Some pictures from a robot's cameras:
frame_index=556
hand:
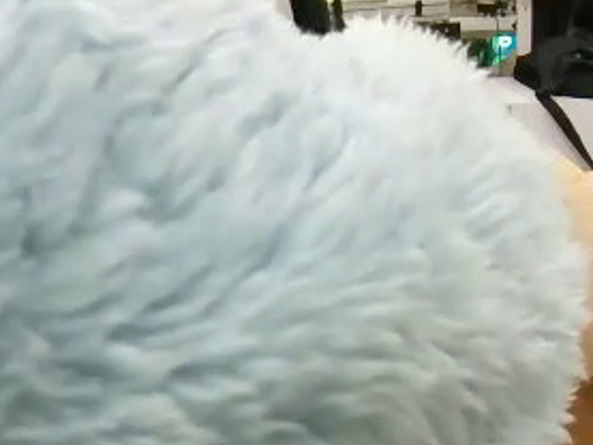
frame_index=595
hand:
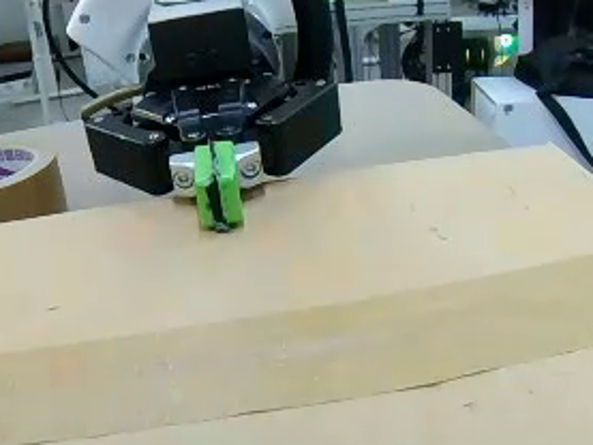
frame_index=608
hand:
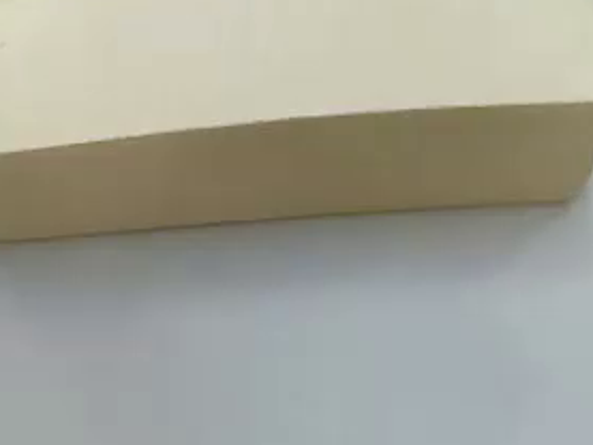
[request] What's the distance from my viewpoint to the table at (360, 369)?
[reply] About 39 centimeters.
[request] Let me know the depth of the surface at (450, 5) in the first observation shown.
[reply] About 215 centimeters.
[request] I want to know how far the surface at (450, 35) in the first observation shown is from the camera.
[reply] About 222 centimeters.
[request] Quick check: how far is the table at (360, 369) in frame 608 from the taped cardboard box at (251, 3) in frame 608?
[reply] About 19 centimeters.
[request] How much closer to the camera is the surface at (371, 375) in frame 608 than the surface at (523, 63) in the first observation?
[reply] 173 centimeters.
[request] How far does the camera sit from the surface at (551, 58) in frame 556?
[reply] About 205 centimeters.
